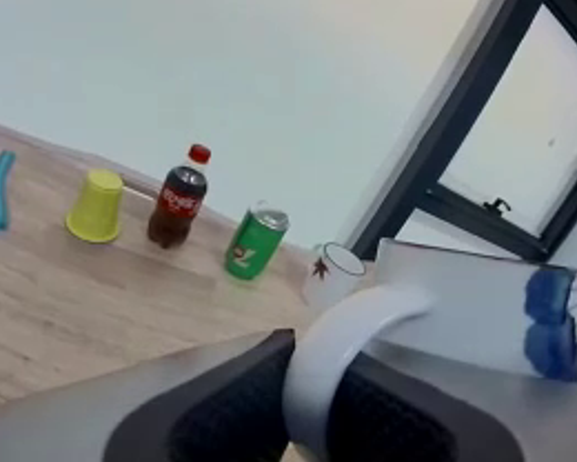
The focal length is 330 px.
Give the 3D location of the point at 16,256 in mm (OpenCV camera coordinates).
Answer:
(-309, 40, 331)

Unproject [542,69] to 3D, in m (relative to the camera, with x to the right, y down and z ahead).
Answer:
(0.873, -0.517, 0.891)

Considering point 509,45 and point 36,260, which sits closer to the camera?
point 36,260

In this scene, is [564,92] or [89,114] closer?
[89,114]

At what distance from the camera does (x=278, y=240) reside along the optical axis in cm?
49.6

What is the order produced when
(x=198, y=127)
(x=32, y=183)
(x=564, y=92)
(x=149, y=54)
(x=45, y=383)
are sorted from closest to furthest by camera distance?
(x=45, y=383), (x=32, y=183), (x=149, y=54), (x=198, y=127), (x=564, y=92)

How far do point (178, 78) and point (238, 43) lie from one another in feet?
0.593

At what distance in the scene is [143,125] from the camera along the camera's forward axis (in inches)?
32.80

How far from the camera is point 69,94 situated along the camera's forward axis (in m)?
0.753

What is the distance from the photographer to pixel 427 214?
1.106 meters

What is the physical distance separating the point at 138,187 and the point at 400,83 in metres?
0.770

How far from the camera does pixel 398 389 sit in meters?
0.077

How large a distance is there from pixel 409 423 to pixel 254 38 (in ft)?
2.876

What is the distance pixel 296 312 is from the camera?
0.521m

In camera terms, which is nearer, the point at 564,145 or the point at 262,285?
the point at 262,285

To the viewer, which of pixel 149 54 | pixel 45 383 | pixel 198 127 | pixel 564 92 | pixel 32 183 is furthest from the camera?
pixel 564 92

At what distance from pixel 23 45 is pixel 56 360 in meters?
0.849

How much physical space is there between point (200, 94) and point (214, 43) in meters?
0.138

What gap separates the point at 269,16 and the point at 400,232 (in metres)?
0.800

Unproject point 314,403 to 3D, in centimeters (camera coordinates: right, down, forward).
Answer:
(0.7, 4.9, 9.3)

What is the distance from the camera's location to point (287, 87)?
2.774 feet

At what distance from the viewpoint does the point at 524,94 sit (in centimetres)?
93.3

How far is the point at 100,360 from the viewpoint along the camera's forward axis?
1.001 feet
